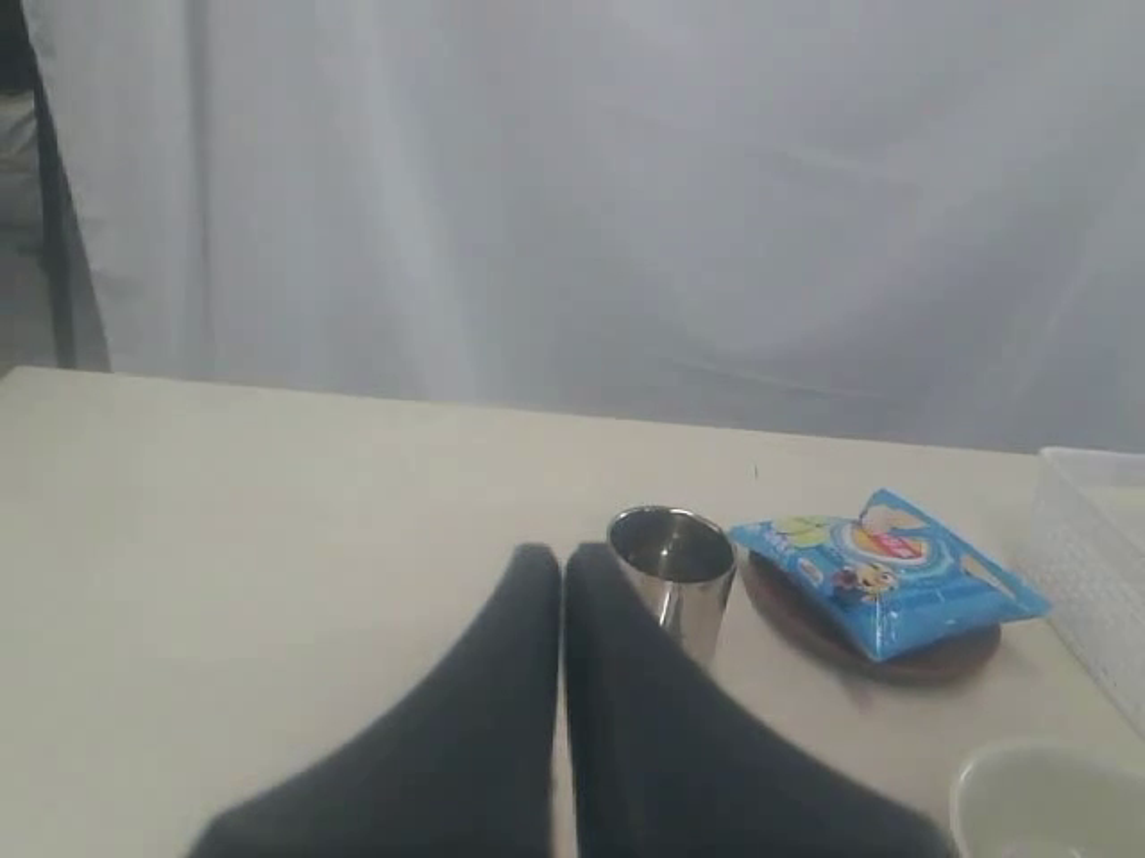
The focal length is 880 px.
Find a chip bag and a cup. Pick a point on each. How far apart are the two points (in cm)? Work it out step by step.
Chip bag: at (886, 572), depth ≈ 50.6 cm
Cup: at (675, 560), depth ≈ 48.3 cm
Difference across the image ≈ 12.3 cm
Depth difference = 50.6 - 48.3 = 2.3 cm
Distance = √(difference across the image² + depth difference²) = √(12.3² + 2.3²) = 12.5 cm
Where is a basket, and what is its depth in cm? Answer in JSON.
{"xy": [1101, 538], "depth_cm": 53.3}
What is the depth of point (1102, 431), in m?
1.22
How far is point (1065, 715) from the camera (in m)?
0.50
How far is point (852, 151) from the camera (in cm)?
103.7
